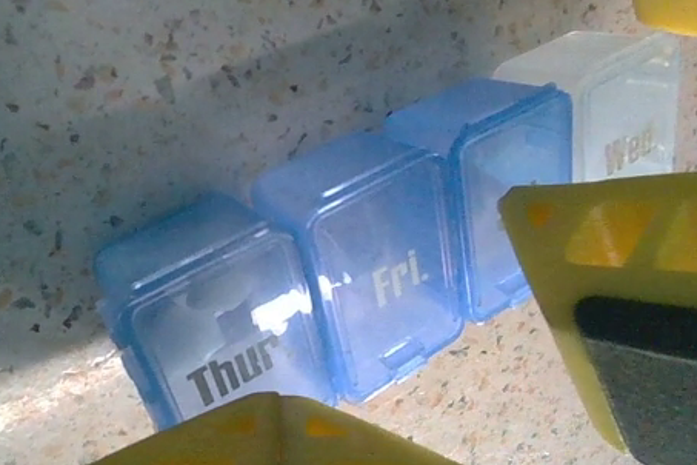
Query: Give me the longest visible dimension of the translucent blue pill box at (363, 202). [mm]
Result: Roughly 42 mm.
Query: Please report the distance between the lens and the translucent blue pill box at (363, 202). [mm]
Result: I'd say 91 mm.
